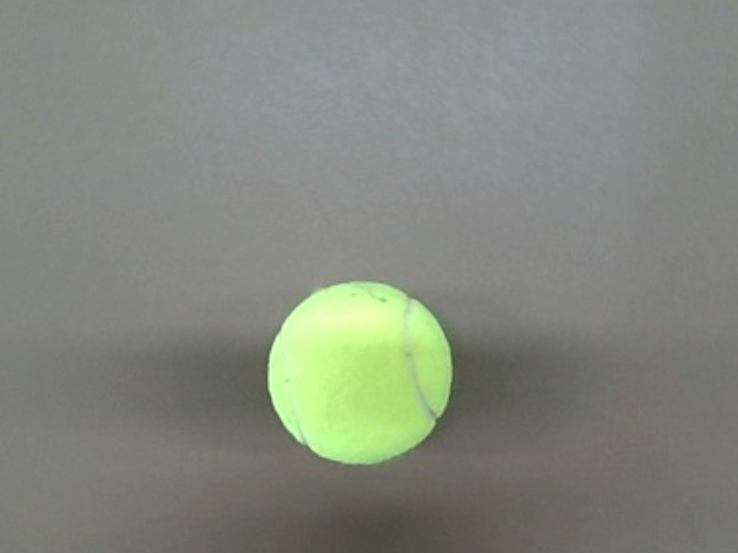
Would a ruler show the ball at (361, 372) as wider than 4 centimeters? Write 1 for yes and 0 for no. 1
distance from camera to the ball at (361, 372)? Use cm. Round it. 25
